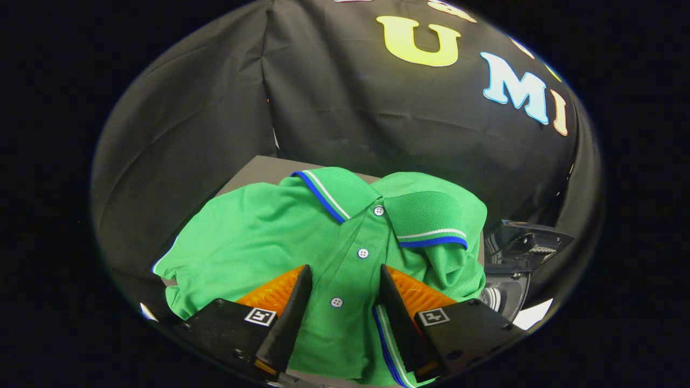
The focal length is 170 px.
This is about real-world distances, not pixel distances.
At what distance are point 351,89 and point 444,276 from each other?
0.698 m

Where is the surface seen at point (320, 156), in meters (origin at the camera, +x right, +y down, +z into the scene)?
(-0.136, -0.218, 0.773)

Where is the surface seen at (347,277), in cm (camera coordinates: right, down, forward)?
(-0.2, 6.8, 11.5)

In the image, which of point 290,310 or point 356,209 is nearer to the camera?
point 290,310

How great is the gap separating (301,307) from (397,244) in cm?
9.1

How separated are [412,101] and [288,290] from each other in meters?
0.709

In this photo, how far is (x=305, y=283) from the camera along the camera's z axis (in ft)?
0.346

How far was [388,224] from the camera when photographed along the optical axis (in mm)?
142

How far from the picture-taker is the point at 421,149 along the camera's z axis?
2.165ft

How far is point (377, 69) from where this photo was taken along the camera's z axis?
45.5 centimetres

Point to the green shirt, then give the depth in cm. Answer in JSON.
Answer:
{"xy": [302, 237], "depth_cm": 14.0}

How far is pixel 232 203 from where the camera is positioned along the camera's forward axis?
0.574 feet

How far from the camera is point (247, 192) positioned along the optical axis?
0.176 meters

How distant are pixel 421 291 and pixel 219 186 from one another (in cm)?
68.5

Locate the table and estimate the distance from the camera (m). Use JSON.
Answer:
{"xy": [259, 167], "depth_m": 0.242}

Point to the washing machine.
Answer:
(517, 258)

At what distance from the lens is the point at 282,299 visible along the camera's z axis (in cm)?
8.0

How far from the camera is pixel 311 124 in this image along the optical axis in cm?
65.0

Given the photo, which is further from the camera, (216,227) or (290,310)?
(216,227)
